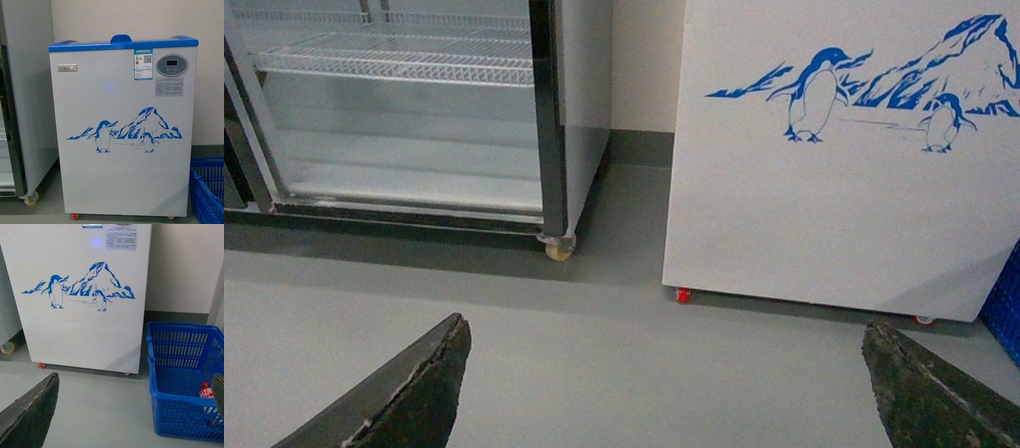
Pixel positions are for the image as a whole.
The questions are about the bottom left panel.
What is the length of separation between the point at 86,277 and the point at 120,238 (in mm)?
166

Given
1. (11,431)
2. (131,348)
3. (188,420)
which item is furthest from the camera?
(131,348)

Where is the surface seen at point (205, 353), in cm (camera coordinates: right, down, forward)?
(44.7, 8.1, 86.8)

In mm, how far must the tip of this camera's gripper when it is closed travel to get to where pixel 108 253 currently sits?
576

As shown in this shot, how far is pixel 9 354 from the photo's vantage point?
103.7 centimetres

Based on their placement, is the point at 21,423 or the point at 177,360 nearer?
the point at 21,423

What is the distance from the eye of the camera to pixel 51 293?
696 mm

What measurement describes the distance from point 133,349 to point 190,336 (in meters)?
0.302

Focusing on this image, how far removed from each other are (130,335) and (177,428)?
0.361 m

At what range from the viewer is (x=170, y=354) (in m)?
0.923

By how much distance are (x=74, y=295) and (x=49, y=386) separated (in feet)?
2.061

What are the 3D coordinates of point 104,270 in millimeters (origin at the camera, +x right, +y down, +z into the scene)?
(-25, -218, 624)

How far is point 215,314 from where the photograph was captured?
1.065 metres

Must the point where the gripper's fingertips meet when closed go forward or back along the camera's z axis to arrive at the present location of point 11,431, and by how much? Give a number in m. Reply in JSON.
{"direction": "back", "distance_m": 0.036}

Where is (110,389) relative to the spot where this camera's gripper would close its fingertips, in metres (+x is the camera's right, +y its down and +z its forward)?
(-0.016, 0.213, 0.723)

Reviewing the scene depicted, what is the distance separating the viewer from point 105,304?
681 mm

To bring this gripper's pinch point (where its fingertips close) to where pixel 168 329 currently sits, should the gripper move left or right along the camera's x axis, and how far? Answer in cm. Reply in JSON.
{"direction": "right", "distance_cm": 25.3}

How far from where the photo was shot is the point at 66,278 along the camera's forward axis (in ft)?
2.158

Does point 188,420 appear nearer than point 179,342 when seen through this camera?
Yes

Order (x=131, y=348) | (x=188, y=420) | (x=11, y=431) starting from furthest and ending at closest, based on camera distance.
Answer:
(x=131, y=348)
(x=188, y=420)
(x=11, y=431)

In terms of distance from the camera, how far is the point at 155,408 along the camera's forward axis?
576 mm

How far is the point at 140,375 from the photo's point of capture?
906 millimetres

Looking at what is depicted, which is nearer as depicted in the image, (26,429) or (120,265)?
(26,429)

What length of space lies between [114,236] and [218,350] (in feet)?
1.977

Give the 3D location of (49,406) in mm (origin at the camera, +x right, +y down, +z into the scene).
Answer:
(-30, 33, 88)

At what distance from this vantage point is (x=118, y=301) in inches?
26.29

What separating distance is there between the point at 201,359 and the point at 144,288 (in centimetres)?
51.1
